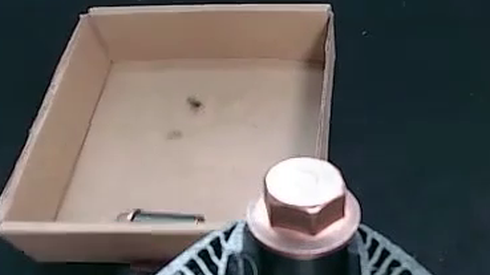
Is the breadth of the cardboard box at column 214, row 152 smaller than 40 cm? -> yes
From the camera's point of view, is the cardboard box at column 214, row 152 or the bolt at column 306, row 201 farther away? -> Looks like the cardboard box.
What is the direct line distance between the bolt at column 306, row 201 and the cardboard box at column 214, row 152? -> About 10.3 in apart.
